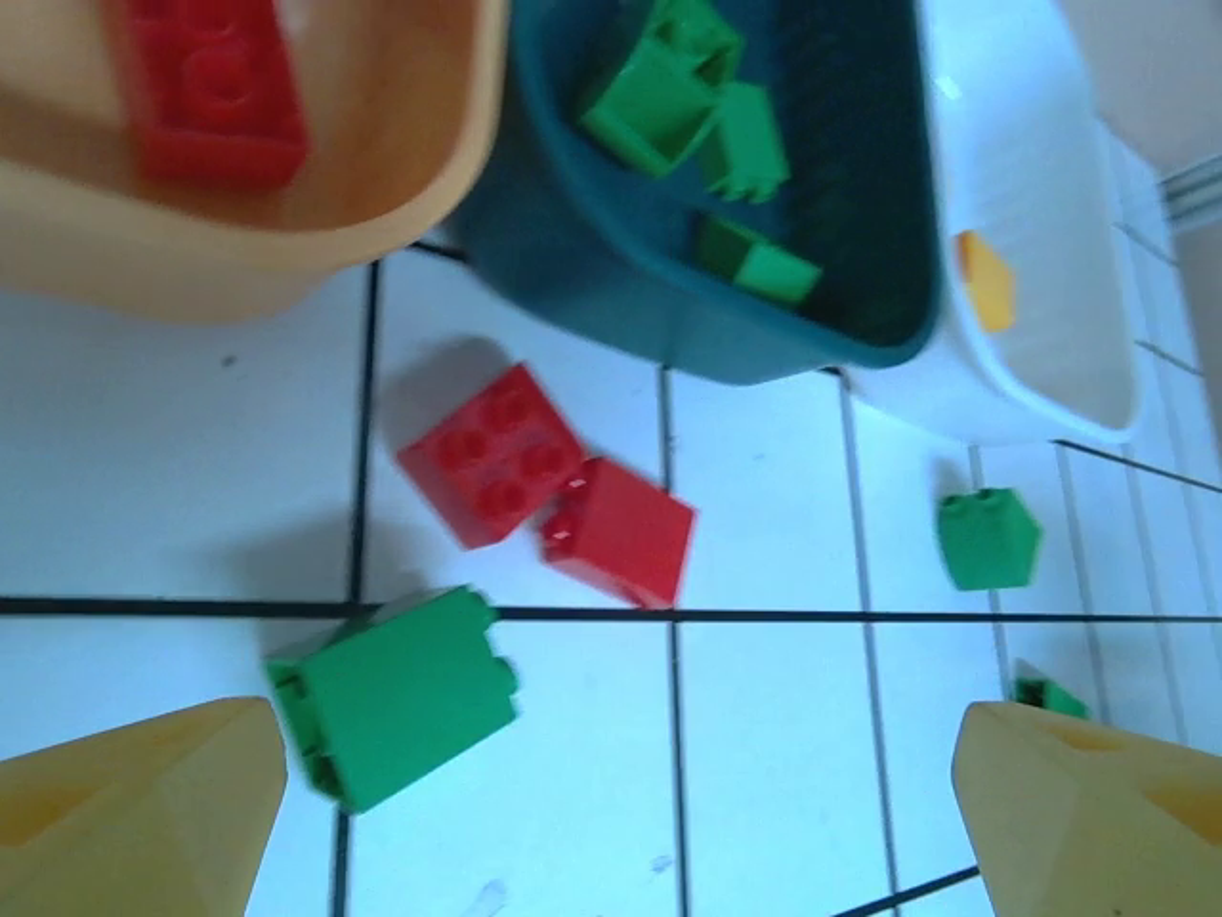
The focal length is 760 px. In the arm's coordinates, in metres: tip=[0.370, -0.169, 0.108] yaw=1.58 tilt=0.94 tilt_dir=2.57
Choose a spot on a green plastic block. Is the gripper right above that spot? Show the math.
Green plastic block: pixel (409, 688)
Spot straight below the gripper: (397, 716)
Error right in the picture ≈ 0.002 m
Error up in the picture ≈ 0.006 m
Picture right, in the arm's axes = (cos(yaw), sin(yaw)) = (cos(1.58), sin(1.58)) = (-0.009, 1.000)
Picture up, in the arm's axes = (-sin(yaw), cos(yaw)) = (-1.000, -0.009)
Move = error right · picture right + error up · picture up = 0.002 · (-0.009, 1.000) + 0.006 · (-1.000, -0.009) = (-0.006, 0.002) m
Goal = tip + move = (0.370, -0.169) + (-0.006, 0.002) = (0.364, -0.167) m
Distance to move = √((-0.006)² + 0.002²) = 0.006 m
Lined up (within 0.02 m)? 0.006 < 0.02, so yes
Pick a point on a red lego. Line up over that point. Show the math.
Red lego: pixel (503, 453)
Spot straight below the gripper: (397, 716)
Error right in the picture ≈ 0.028 m
Error up in the picture ≈ 0.063 m
Picture right, in the arm's axes = (cos(yaw), sin(yaw)) = (cos(1.58), sin(1.58)) = (-0.009, 1.000)
Picture up, in the arm's axes = (-sin(yaw), cos(yaw)) = (-1.000, -0.009)
Move = error right · picture right + error up · picture up = 0.028 · (-0.009, 1.000) + 0.063 · (-1.000, -0.009) = (-0.063, 0.027) m
Goal = tip + move = (0.370, -0.169) + (-0.063, 0.027) = (0.307, -0.142) m
Distance to move = √((-0.063)² + 0.027²) = 0.069 m
Already lined up (within 0.02 m)? 0.069 ≥ 0.02, so no
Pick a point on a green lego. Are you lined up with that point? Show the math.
Green lego: pixel (732, 249)
Spot straight below the gripper: (397, 716)
Error right in the picture ≈ 0.106 m
Error up in the picture ≈ 0.147 m
Picture right, in the arm's axes = (cos(yaw), sin(yaw)) = (cos(1.58), sin(1.58)) = (-0.009, 1.000)
Picture up, in the arm's axes = (-sin(yaw), cos(yaw)) = (-1.000, -0.009)
Move = error right · picture right + error up · picture up = 0.106 · (-0.009, 1.000) + 0.147 · (-1.000, -0.009) = (-0.148, 0.105) m
Goal = tip + move = (0.370, -0.169) + (-0.148, 0.105) = (0.222, -0.064) m
Distance to move = √((-0.148)² + 0.105²) = 0.181 m
Lined up (within 0.02 m)? 0.181 ≥ 0.02, so no
